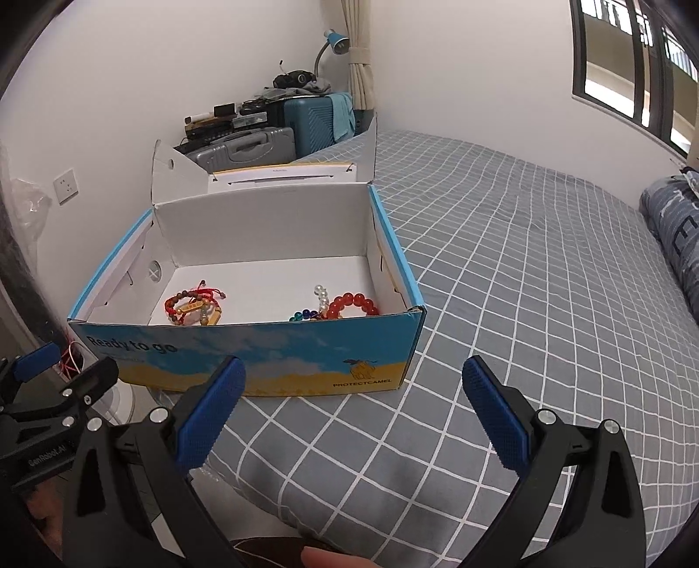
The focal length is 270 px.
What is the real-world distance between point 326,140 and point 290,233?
0.88 m

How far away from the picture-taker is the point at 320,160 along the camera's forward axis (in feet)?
2.93

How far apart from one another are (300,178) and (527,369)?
544 millimetres

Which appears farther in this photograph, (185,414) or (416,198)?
(416,198)

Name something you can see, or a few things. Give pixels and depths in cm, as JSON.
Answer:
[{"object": "bed", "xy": [503, 262], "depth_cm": 42.8}]

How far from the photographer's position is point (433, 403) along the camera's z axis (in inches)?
9.34

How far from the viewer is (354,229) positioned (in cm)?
38.4

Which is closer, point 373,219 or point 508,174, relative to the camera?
point 373,219

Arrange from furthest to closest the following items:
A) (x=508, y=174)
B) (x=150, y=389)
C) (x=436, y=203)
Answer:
(x=508, y=174)
(x=436, y=203)
(x=150, y=389)

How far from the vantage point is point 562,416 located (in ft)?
0.66

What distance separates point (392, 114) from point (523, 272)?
44.51 inches

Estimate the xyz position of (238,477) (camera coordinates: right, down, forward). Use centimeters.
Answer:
(-11.0, 17.8, 18.5)

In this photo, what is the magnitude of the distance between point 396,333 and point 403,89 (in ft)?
4.33

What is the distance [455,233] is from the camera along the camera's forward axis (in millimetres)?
504

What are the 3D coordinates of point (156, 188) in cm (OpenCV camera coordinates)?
(-31.4, -15.2, 31.6)

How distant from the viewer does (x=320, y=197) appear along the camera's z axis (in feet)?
1.14

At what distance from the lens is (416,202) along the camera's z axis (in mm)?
635

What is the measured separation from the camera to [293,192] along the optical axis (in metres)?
0.34
